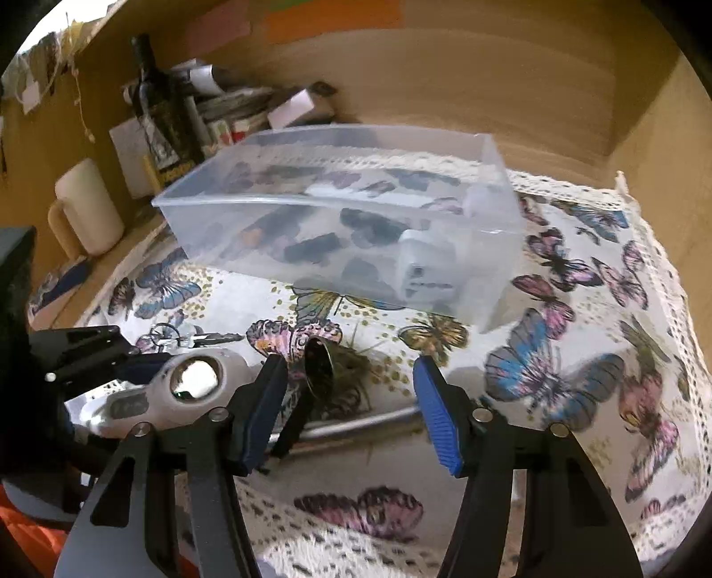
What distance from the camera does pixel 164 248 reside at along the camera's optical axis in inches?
9.92

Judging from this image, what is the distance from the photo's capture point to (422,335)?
155 mm

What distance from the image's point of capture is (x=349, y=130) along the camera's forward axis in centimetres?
23.5

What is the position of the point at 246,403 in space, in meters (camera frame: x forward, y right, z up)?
(0.080, -0.033, -0.035)

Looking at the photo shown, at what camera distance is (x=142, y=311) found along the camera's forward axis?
0.195 m

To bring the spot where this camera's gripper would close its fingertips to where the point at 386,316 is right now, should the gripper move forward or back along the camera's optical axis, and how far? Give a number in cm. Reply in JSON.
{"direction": "forward", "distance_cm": 3.6}

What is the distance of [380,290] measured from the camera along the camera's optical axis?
167mm

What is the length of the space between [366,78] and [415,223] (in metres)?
0.331

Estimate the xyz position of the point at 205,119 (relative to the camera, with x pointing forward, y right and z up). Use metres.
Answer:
(0.289, -0.203, 0.248)

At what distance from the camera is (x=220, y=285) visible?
0.203 metres

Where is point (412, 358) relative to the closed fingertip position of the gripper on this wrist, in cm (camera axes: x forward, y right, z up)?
(1.8, 3.4, 0.2)

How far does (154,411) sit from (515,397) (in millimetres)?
190

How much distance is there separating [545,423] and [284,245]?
18.0cm

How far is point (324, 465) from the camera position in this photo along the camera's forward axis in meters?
0.111

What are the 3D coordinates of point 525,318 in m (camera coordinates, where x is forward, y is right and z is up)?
(0.153, 0.115, -0.015)

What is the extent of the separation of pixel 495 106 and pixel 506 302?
298mm

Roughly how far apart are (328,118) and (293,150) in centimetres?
12.1

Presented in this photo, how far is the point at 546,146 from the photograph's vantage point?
27.5cm

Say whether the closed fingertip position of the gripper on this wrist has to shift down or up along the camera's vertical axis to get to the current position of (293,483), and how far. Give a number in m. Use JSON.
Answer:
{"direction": "down", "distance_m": 0.052}

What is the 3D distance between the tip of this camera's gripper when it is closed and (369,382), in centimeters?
1.7

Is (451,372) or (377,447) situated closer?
(377,447)

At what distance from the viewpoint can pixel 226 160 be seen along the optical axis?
0.779 ft

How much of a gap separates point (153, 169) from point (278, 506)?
1.541 ft

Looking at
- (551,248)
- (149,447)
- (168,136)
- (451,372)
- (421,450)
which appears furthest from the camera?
(168,136)

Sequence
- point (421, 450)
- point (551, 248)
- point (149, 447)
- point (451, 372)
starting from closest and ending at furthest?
point (149, 447) < point (421, 450) < point (451, 372) < point (551, 248)

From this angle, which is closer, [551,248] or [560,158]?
[551,248]

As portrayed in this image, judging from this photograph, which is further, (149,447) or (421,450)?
(421,450)
